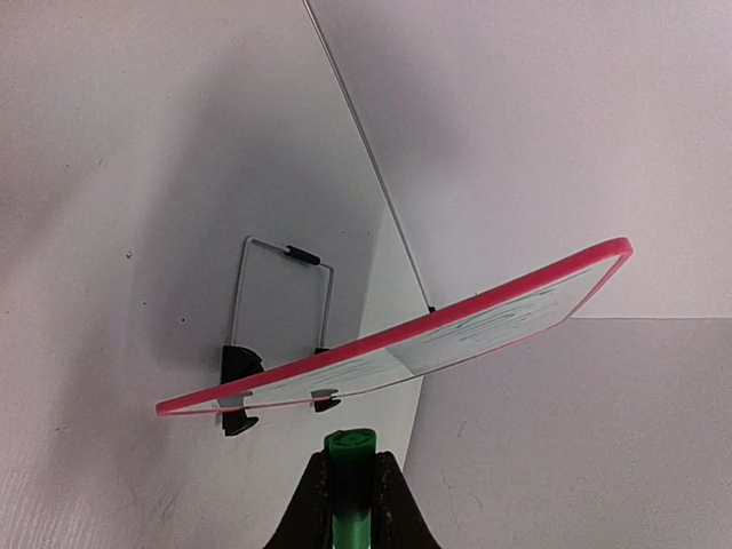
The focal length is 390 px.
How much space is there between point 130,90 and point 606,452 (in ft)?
3.29

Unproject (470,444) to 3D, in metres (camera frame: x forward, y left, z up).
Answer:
(0.794, -0.258, -0.400)

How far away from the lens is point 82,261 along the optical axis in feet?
0.63

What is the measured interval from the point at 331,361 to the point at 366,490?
94 mm

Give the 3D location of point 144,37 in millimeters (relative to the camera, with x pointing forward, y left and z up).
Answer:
(215, 150, 164)

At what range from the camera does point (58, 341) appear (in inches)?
6.89

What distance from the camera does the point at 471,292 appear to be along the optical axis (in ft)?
3.01

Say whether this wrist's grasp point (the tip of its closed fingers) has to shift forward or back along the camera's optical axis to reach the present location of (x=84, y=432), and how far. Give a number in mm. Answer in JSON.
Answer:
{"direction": "forward", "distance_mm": 89}

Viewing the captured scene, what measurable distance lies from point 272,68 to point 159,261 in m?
0.23

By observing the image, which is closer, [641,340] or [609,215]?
[609,215]

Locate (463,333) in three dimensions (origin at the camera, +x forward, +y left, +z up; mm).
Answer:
(194, -55, -34)

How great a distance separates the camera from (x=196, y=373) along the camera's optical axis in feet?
0.91

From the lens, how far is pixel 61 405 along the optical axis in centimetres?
17.2

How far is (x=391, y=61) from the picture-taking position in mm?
500

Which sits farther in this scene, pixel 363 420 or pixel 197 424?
pixel 363 420

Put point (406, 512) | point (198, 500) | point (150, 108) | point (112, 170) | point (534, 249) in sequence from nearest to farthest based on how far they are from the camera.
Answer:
point (406, 512) < point (112, 170) < point (150, 108) < point (198, 500) < point (534, 249)

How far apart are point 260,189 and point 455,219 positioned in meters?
0.47

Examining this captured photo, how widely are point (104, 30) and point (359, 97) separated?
428 millimetres

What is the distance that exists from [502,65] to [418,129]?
17.4 centimetres

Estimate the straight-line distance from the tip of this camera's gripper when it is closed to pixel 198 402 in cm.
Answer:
13.3

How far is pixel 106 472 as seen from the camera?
19.3 centimetres

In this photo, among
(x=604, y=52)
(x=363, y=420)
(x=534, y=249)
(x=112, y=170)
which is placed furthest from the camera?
(x=534, y=249)

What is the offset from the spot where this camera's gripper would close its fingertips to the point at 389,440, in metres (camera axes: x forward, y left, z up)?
(0.598, -0.063, -0.279)

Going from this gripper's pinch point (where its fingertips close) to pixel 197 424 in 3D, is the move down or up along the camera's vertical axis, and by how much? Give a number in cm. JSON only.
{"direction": "down", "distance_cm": 7.3}

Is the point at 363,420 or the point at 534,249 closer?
the point at 363,420

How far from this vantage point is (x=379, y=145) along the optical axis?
635 mm

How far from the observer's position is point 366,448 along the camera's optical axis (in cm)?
8.7
